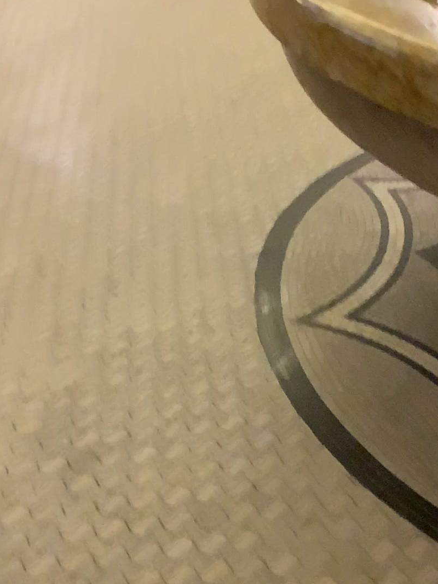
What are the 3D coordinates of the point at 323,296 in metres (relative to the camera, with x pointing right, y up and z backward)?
(0.24, -0.01, -1.99)

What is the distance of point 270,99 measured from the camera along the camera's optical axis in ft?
9.75

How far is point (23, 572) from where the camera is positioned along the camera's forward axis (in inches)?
55.9

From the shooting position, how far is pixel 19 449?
1657 millimetres

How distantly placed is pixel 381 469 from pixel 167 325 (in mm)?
617

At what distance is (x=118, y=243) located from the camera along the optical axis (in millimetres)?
2244

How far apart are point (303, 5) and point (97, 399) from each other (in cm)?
89

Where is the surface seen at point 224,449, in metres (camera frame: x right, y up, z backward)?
(0.01, -0.29, -1.63)

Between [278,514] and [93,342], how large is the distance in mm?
629

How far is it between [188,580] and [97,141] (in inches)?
67.2

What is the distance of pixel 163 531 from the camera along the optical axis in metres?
1.47

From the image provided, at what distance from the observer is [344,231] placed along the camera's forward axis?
224cm

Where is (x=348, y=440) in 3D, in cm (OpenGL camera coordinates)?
(24, -28, -162)

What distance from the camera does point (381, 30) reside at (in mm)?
1106

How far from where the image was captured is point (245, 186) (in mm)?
2472

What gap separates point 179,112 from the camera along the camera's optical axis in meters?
2.93
